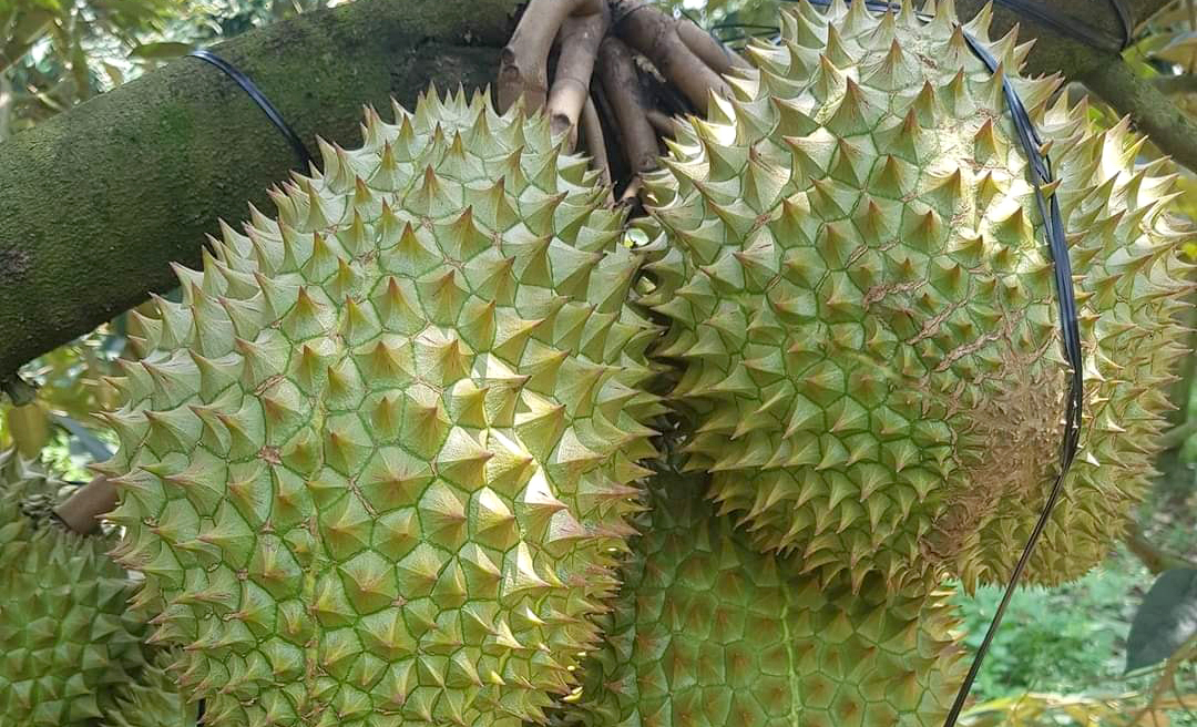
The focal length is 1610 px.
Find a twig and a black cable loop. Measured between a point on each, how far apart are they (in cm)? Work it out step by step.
Twig: pixel (627, 104), depth ≈ 66.0 cm
Black cable loop: pixel (259, 103), depth ≈ 63.4 cm
Offset in the image plane ≈ 14.5 cm
Depth offset = 66.0 - 63.4 = 2.6 cm
Total distance = √(offset in the image plane² + depth offset²) = √(14.5² + 2.6²) = 14.7 cm
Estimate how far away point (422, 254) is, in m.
0.53
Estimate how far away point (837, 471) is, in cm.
55.5
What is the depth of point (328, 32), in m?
0.65
